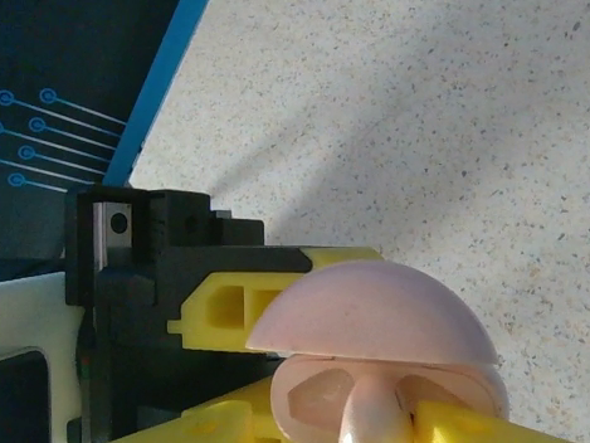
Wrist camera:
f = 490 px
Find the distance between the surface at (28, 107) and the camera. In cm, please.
58.9 centimeters

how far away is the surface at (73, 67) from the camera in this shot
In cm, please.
59.7 centimeters

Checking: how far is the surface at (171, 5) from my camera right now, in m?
0.627 meters

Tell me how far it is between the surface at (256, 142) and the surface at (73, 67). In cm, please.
28.3 centimeters

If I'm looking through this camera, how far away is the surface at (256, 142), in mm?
460 millimeters

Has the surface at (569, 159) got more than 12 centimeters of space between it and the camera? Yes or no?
Yes

